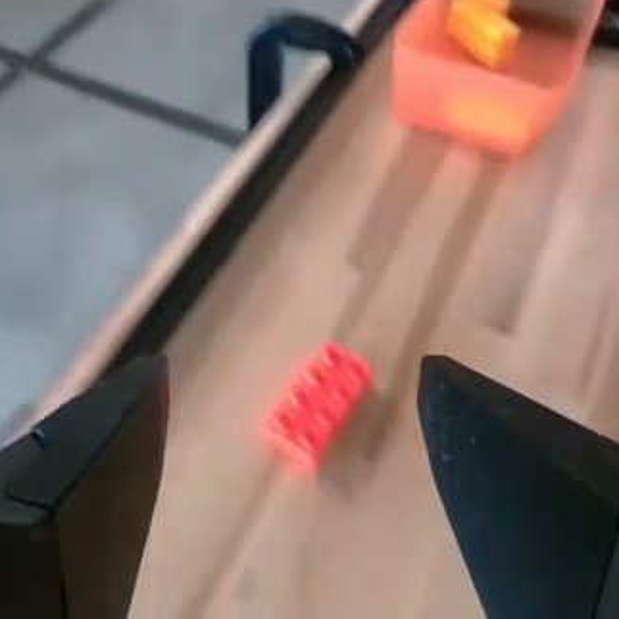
Measured across, the red block @ <327, 389> comes to 36 millimetres.
The maximum extent of the orange block @ <485, 31> is roughly 70 millimetres.
Checking the orange block @ <485, 31> against the red block @ <327, 389>, the farther from the camera turns out to be the orange block.
From one end to the other, the red block @ <327, 389> is roughly 68 millimetres.
